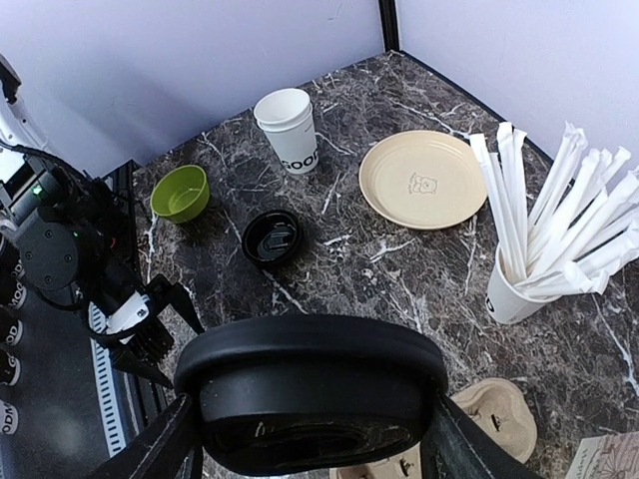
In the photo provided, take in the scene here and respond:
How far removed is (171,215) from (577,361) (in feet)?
2.056

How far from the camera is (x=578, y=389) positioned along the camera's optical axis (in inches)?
11.70

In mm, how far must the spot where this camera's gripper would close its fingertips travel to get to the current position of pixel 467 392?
283

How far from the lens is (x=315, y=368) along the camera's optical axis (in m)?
0.073

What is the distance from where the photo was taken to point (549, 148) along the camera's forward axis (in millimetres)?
491

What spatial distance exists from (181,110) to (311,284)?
1.741 feet

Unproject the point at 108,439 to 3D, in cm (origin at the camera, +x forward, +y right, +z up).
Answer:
(38.7, -29.9, -29.5)

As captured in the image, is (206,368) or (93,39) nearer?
(206,368)

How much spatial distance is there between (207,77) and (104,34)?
0.252m

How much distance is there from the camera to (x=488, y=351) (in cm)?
35.7

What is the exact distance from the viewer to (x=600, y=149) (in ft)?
1.249

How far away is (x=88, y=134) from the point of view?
0.640 metres

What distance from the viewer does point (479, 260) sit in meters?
0.421

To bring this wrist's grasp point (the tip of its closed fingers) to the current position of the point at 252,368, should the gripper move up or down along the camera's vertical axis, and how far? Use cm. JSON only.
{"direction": "up", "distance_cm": 2.2}

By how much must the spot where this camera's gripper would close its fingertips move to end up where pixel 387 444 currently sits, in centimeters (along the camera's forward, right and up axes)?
(0.3, 2.5, -1.5)

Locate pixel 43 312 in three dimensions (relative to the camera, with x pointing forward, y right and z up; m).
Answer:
(0.547, -0.550, -0.150)

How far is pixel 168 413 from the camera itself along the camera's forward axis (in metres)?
0.077

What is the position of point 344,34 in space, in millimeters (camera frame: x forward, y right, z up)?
(736, 86, 507)

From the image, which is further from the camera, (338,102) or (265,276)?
(338,102)

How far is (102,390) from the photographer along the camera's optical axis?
43.3 cm

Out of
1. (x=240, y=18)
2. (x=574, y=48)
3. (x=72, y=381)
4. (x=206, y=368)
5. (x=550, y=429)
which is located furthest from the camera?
(x=240, y=18)

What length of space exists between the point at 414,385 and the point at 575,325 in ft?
1.351

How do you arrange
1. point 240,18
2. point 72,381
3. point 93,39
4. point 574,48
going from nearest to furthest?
point 574,48 → point 72,381 → point 93,39 → point 240,18

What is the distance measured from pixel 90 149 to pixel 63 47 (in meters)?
0.255

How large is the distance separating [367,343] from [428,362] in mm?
20

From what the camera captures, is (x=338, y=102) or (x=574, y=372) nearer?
(x=574, y=372)

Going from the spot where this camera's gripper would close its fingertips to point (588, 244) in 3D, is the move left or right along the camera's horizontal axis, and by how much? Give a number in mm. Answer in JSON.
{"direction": "right", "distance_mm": 256}
